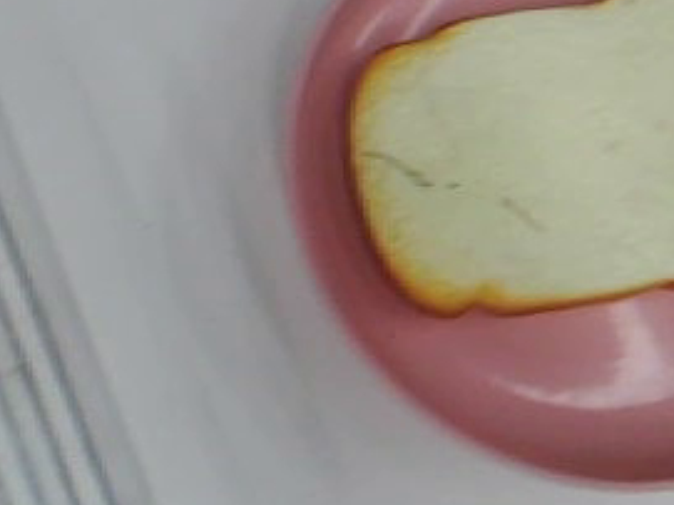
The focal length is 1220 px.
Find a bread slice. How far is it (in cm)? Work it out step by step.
Location: (553, 157)
Edge pixels: (518, 13), (590, 300)
Apparent span = √((590 − 518)² + (300 − 13)²) = 296 px
Actual span ≈ 10.0 cm
Depth = focal length × actual span ÷ apparent span = 1220 × 10.0 ÷ 296 = 41.2 cm
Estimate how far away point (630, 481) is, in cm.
39.5
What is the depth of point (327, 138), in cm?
42.1
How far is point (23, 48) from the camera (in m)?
0.437
